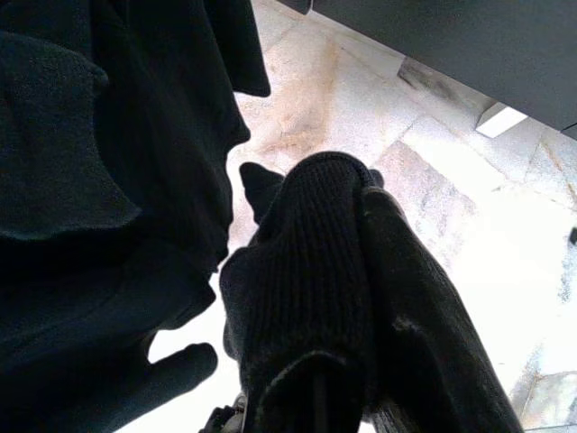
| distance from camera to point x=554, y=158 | 72 cm |
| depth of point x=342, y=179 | 8 cm |
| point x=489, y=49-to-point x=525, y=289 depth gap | 28 cm |
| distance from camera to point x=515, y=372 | 66 cm |
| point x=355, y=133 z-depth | 70 cm |
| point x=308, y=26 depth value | 73 cm |
